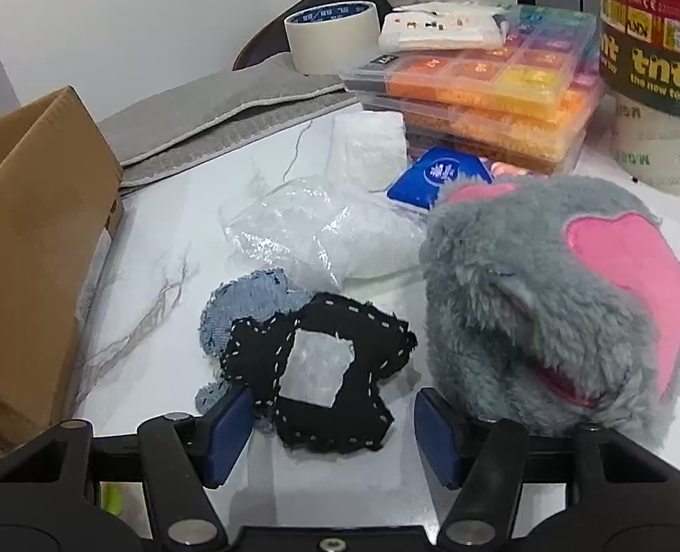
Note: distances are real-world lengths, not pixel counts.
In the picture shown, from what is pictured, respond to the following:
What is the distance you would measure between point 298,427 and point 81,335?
138 millimetres

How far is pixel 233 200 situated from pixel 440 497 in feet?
0.705

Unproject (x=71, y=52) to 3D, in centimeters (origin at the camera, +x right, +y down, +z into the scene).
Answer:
(-41.8, -35.2, 59.3)

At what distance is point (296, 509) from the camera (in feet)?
0.479

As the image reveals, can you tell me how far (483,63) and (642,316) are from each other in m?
0.189

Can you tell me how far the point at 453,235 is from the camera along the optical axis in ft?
0.410

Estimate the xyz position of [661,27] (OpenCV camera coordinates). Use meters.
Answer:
(0.153, -0.118, 0.162)

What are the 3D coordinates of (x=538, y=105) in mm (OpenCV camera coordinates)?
(97, -83, 206)

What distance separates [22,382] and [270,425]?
10.5 cm

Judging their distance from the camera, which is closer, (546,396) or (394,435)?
(546,396)

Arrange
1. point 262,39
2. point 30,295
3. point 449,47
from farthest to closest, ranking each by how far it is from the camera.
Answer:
point 262,39, point 449,47, point 30,295

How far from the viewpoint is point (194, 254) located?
0.256m

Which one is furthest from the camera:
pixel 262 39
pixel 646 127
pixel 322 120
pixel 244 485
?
pixel 262 39

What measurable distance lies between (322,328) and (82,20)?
71.8cm

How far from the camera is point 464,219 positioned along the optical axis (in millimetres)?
123

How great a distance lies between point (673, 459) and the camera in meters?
0.127

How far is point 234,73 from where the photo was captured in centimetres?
43.3

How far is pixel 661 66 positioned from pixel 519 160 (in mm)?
93

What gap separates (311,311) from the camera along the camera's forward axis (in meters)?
0.170

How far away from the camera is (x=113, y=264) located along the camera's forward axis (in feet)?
0.870

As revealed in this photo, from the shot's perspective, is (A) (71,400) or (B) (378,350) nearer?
(B) (378,350)

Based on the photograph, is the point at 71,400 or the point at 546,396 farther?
the point at 71,400

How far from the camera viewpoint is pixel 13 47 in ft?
1.663
